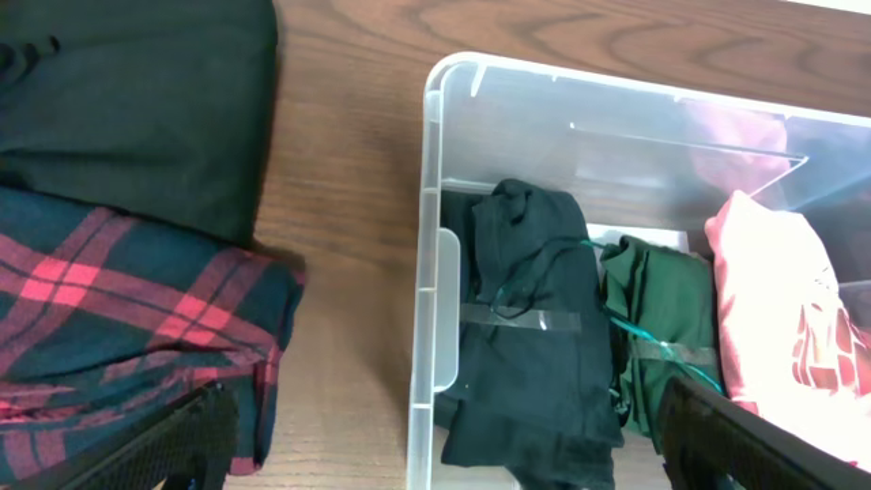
wrist view, how much up or down to line the jaws with the black garment at (138, 76)? Answer in centimetres. Tell me briefly.
Moving 4.4 centimetres up aligns it.
How much distance separates the camera from the black garment at (138, 76)? Answer in centimetres. Tell me briefly.
It's roughly 29.7 centimetres from the lens.
Is the black garment at (138, 76) on the gripper's right or left side? Tell me briefly.
Left, as far as I can tell.
what's the side-to-side gap from the fingers to the pink garment at (794, 346)
Answer in centimetres. Tell me briefly.
Around 24.6 centimetres to the right.
How big is the sideways gap from the hand to the plaid, and which way? Answer in centimetres. Tell me briefly.
Probably 17.0 centimetres to the left.
Which way, and how far, should the hand shift sideways to be centered on the green garment at (660, 293)? Answer in centimetres. Tell me briefly.
Looks like 15.3 centimetres to the right.
how far do I still have to push forward to be even with the pink garment at (794, 346)
Answer in centimetres. Tell me briefly.
17.1 centimetres in the pointing direction.
